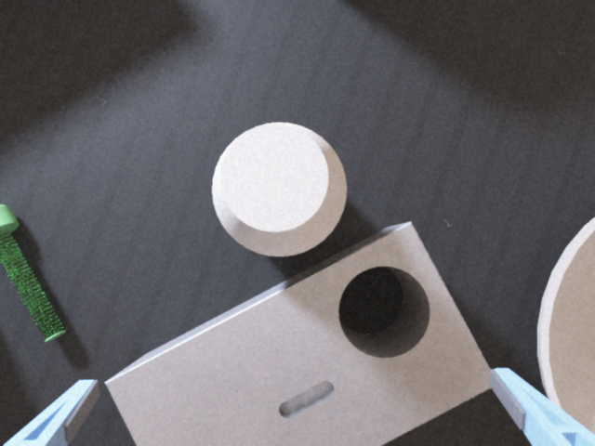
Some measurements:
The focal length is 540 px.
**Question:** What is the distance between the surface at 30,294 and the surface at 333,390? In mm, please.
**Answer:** About 140 mm

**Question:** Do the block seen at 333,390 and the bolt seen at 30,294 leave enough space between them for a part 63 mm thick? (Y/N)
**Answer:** N

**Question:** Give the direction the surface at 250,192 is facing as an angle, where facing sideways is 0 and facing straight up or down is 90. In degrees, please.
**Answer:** About 90 deg

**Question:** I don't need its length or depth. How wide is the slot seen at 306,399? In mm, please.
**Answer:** About 6 mm

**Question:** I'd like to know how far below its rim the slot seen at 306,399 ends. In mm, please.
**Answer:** About 6 mm

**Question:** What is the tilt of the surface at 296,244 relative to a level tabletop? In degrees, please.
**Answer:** About 65 deg

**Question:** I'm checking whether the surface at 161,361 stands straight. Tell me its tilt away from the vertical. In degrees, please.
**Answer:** About 90 deg

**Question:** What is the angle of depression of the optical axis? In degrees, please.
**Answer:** About 88 deg

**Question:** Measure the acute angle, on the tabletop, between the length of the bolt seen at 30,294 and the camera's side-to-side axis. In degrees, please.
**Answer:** About 59 deg

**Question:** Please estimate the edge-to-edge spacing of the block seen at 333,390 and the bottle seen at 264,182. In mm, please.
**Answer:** About 8 mm

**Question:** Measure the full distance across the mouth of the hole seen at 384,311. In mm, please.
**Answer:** About 33 mm

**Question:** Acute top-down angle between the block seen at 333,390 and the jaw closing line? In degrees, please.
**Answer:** About 26 deg

